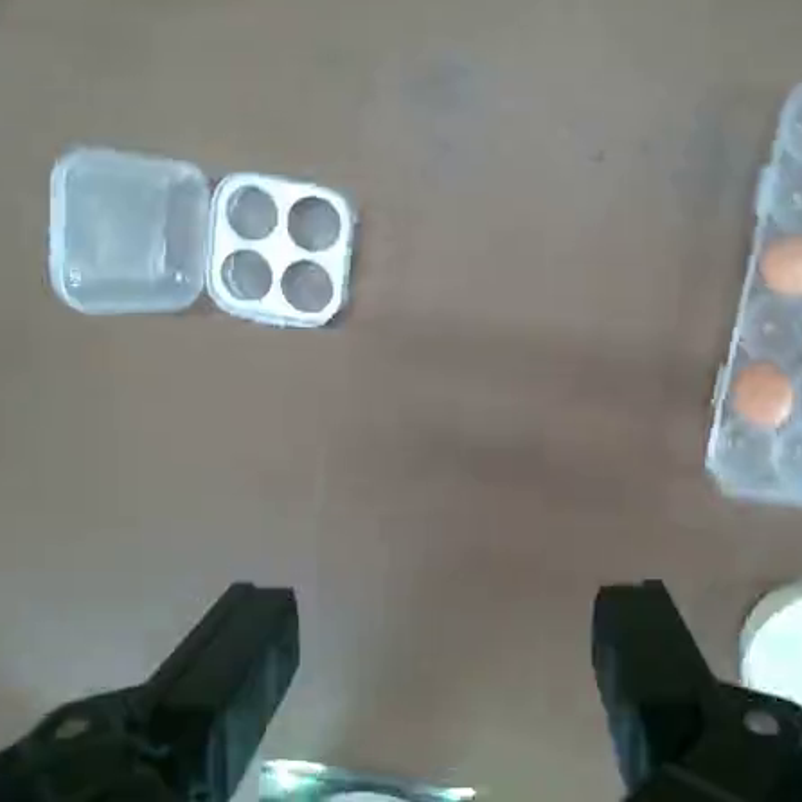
How wide is the orange-brown egg at x=763, y=389 where the fingers would close on it, in centimetres? Answer: 4.3
Tell me the distance between the camera and the orange-brown egg at x=763, y=389. Report lengths in centimetres. Answer: 51.8
